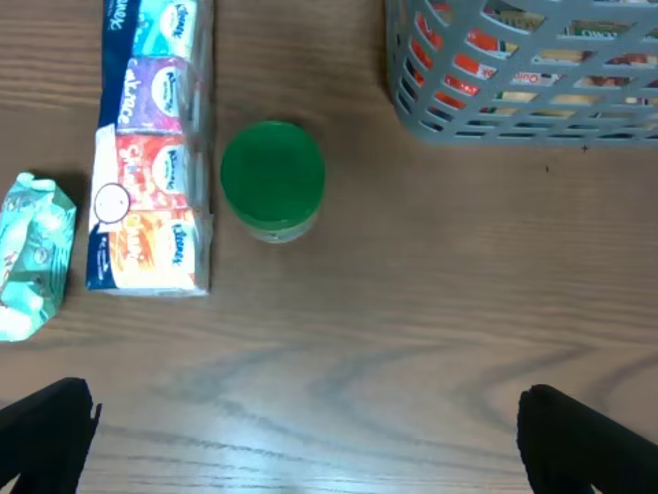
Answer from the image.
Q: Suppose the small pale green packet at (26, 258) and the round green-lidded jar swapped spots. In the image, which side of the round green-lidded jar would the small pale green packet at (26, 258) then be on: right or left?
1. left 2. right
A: 2. right
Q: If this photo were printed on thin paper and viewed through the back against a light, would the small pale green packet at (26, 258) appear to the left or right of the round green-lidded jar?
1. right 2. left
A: 1. right
